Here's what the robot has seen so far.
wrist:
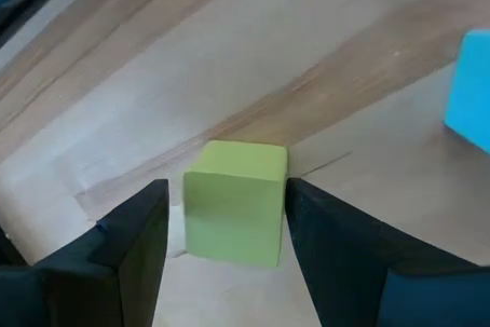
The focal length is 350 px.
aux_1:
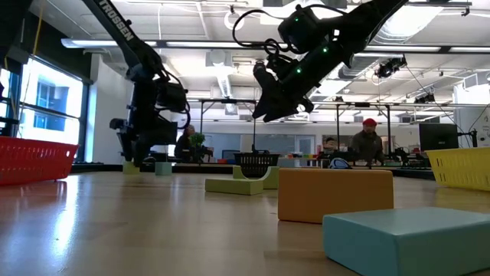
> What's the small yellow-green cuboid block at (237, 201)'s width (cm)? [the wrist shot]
Approx. 3.1 cm
